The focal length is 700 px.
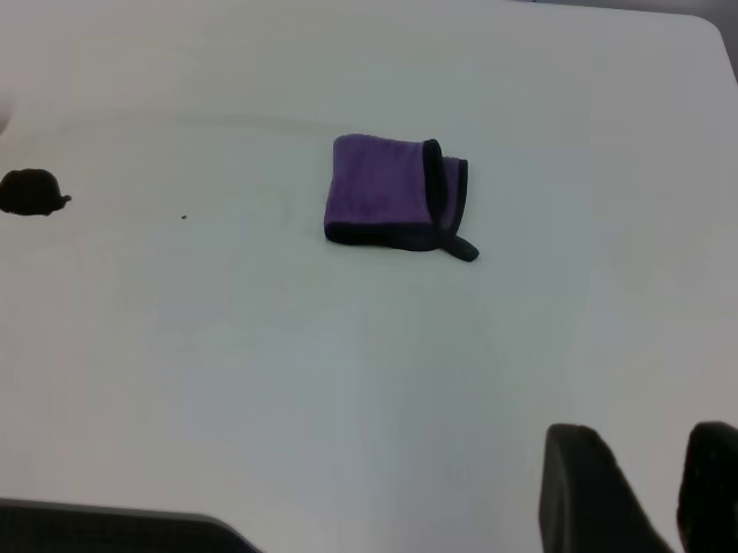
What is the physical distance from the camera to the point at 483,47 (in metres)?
0.722

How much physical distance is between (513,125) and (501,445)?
12.48 inches

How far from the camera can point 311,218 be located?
596mm

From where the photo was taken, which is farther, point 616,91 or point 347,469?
point 616,91

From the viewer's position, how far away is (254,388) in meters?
0.509

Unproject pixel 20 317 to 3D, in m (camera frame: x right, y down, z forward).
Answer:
(-0.260, 0.027, 0.537)

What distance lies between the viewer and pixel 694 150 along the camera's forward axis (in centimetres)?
65.0

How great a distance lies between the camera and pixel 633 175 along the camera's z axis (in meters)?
0.631

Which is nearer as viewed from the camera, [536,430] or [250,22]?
[536,430]

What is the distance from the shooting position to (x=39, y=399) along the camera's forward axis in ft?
1.644

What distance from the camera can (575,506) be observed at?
95 mm

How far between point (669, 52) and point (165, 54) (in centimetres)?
51.0

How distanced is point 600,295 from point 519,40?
0.311m

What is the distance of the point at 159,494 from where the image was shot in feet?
1.530

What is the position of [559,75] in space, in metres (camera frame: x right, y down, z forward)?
(0.196, -0.206, 0.701)

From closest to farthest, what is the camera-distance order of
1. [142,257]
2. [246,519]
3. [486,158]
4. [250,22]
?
1. [246,519]
2. [142,257]
3. [486,158]
4. [250,22]

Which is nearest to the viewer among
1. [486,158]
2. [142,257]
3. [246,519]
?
[246,519]

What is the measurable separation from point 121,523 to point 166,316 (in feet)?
0.507

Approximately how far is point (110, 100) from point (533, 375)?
460mm

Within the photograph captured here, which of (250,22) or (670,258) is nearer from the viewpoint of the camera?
(670,258)

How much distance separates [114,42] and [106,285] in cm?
29.5

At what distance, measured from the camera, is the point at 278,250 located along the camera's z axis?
1.893 feet

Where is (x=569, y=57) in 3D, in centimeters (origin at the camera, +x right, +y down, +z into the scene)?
(20.9, -22.9, 71.7)
